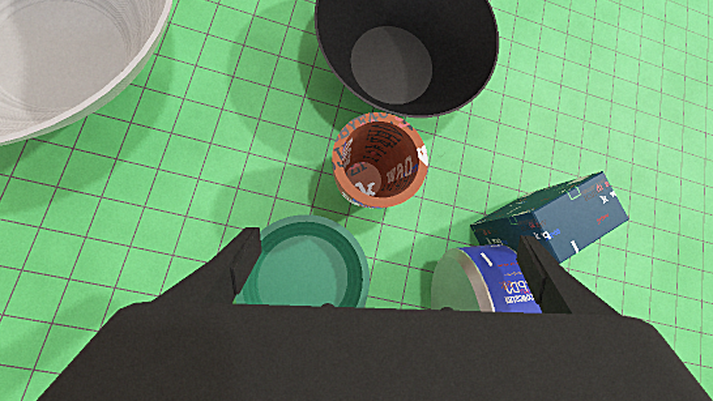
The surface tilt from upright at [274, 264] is 90 degrees.
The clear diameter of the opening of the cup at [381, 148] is 4 centimeters.
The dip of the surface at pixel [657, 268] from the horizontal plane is 0 degrees.
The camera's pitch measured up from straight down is 12 degrees.
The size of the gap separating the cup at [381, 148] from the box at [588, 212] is 5 centimeters.
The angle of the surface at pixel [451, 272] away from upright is 0 degrees.
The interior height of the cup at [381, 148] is 6 centimeters.
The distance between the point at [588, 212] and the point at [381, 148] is 12 centimeters.
